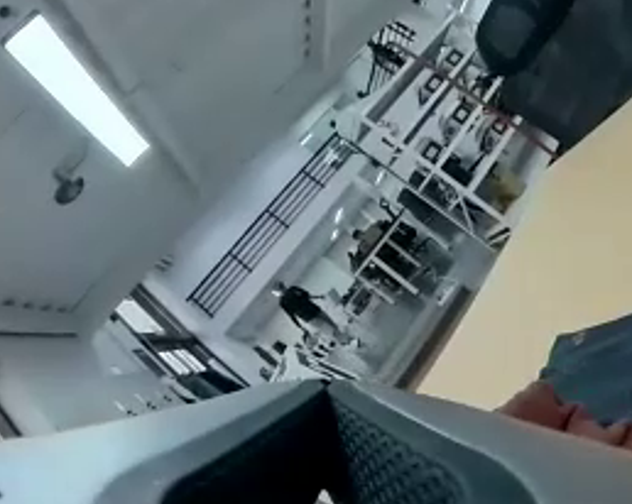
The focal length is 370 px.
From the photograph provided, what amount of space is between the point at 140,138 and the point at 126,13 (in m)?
0.769

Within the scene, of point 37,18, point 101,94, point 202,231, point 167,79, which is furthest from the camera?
point 202,231

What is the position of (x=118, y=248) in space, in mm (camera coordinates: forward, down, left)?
(3424, -7, 1933)

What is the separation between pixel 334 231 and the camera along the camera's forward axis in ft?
13.008

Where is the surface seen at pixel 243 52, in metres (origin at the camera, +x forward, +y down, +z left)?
(2.917, -1.726, 0.647)

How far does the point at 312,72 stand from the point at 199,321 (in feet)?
10.072

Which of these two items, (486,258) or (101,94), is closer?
(101,94)

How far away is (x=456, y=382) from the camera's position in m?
0.657

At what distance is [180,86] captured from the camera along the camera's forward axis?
2618mm

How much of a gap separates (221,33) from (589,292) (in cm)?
296.3

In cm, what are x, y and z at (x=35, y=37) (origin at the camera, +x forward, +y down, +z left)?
(113.3, -82.0, 113.7)

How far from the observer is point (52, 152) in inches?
82.14

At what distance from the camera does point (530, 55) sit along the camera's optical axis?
2.574ft

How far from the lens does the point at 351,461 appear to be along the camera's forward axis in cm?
9.8

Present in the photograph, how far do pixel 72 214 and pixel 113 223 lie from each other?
0.530m

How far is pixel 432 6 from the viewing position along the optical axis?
3750mm

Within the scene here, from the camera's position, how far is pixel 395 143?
3.435m

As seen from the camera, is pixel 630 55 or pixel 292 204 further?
pixel 292 204

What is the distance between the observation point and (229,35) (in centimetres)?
261.7

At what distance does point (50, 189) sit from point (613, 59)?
3.027 meters

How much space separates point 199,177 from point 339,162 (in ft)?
4.840

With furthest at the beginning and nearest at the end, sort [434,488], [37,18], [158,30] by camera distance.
1. [158,30]
2. [37,18]
3. [434,488]

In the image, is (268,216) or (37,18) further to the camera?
(268,216)
